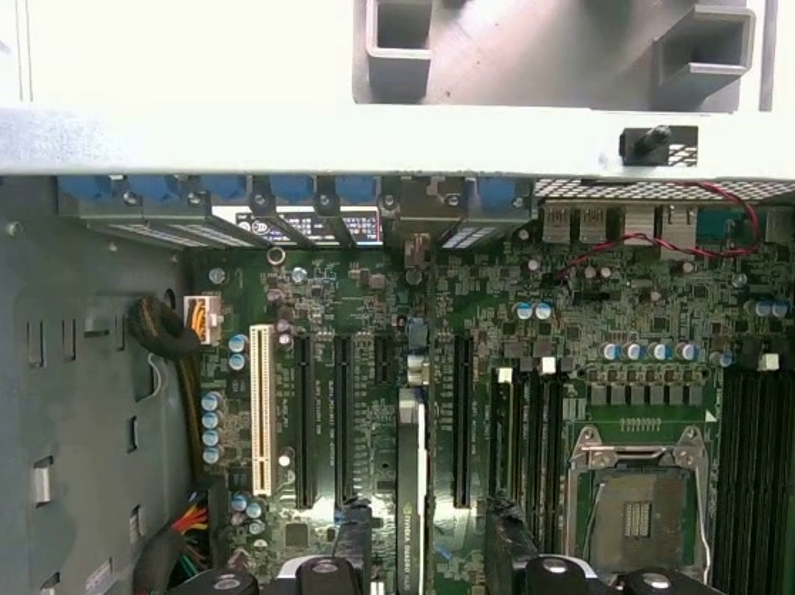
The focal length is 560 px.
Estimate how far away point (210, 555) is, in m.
0.273
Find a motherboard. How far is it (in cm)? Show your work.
Pixel: (540, 376)
Edges: (223, 477), (726, 417)
Span in pixels = √((726 − 223)² + (477 − 417)²) = 507 px
True span ≈ 26.8 cm
Depth = focal length × true span / span in pixels = 560 × 26.8 / 507 = 29.6 cm
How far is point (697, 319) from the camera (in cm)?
29.3
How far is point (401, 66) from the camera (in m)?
0.265
